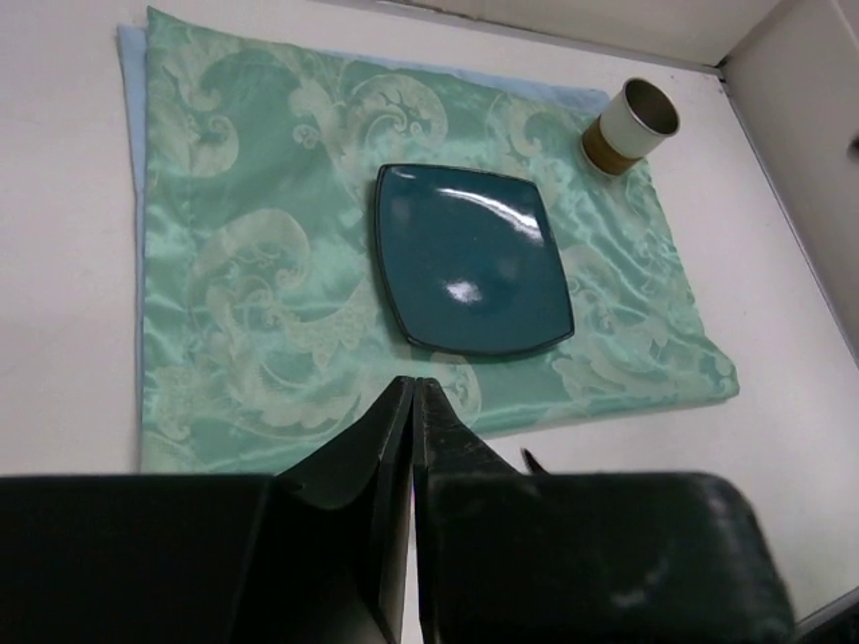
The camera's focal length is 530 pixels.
A grasp on the paper cup located at 639,117 requires a jaw opening of about 6.7 centimeters.
Measured from the camera, the closer of the paper cup located at 639,117 and the cloth located at 273,342 is the cloth.
The estimated length of the paper cup located at 639,117 is 10.5 centimeters.
